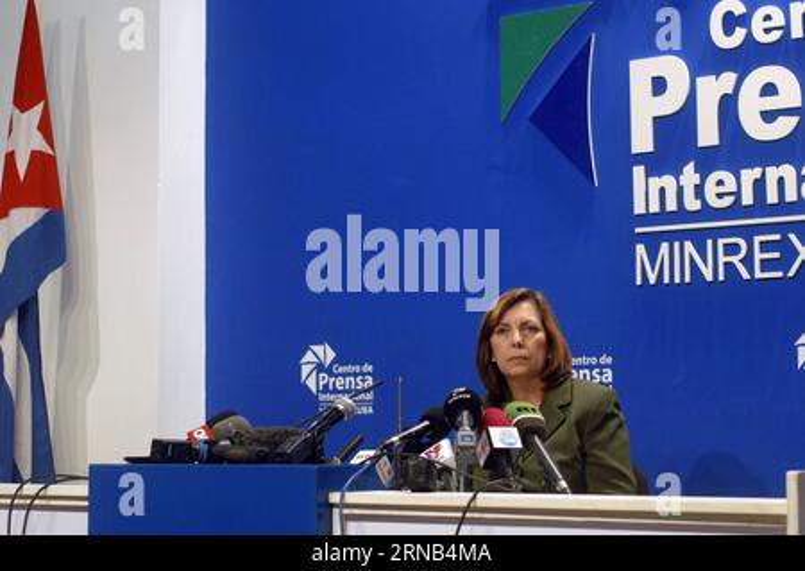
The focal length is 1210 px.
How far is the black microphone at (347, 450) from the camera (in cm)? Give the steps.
Edges: (332, 465), (362, 436)
Actual size across the line of sight ≈ 9.1 cm
Size in pixels = √((362 - 332)² + (465 - 436)²) = 42 px
Depth = focal length · actual size / size in pixels = 1210 · 9.1 / 42 = 262.2 cm
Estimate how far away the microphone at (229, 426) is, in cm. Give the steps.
Edges: (205, 425), (252, 425)
Actual size across the line of sight ≈ 10.0 cm
Size in pixels = 252 - 205 = 47 px
Depth = focal length · actual size / size in pixels = 1210 · 10.0 / 47 = 257.4 cm
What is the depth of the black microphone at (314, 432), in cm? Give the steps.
Edges: (279, 462), (354, 402)
Actual size across the line of sight ≈ 18.8 cm
Size in pixels = √((354 - 279)² + (462 - 402)²) = 96 px
Depth = focal length · actual size / size in pixels = 1210 · 18.8 / 96 = 237.0 cm
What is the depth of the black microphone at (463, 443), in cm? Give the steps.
Edges: (453, 389), (470, 489)
Actual size across the line of sight ≈ 20.2 cm
Size in pixels = √((470 - 453)² + (489 - 389)²) = 101 px
Depth = focal length · actual size / size in pixels = 1210 · 20.2 / 101 = 242.0 cm
